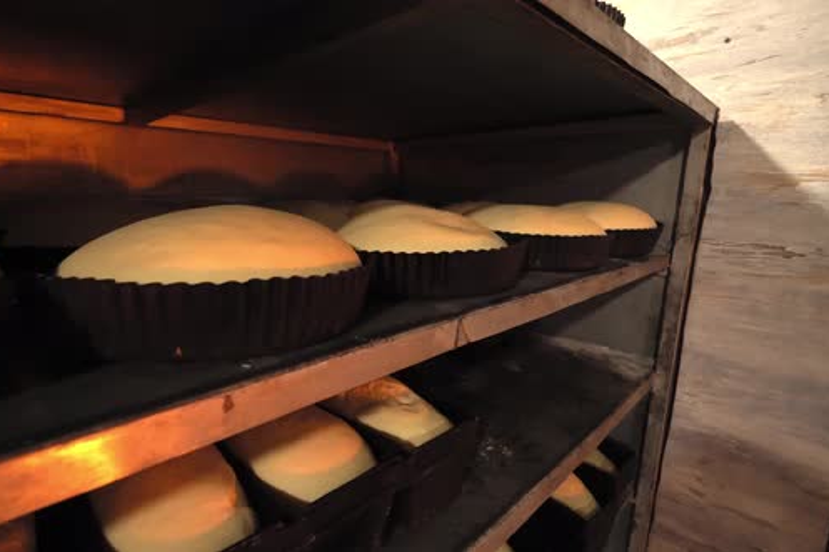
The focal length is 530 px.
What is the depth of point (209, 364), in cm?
36.7
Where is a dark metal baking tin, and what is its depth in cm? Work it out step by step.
Location: (209, 314)
Endpoints: (65, 317), (362, 307)
Size in the image = √((362 - 65)² + (317 - 307)²) = 297 px
Real size ≈ 19.9 cm
Distance = focal length · real size / size in the image = 530 · 19.9 / 297 = 35.5 cm
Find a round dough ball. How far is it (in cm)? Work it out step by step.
Location: (212, 249)
Endpoints: (62, 262), (352, 249)
Size in the image = √((352 - 62)² + (262 - 249)²) = 290 px
Real size ≈ 21.6 cm
Distance = focal length · real size / size in the image = 530 · 21.6 / 290 = 39.5 cm
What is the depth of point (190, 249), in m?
0.38
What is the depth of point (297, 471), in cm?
49.1
